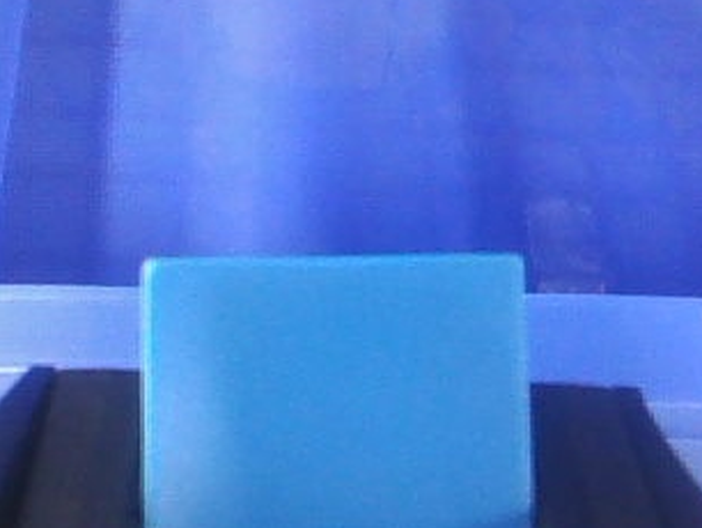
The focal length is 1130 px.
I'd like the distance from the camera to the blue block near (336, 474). 100 mm
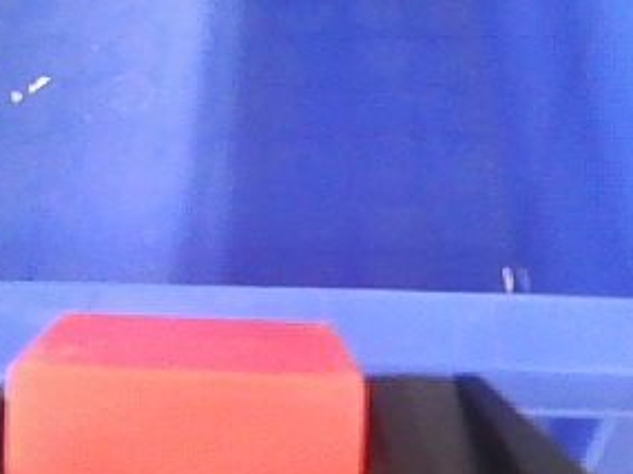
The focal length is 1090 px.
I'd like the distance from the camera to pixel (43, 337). 111 mm
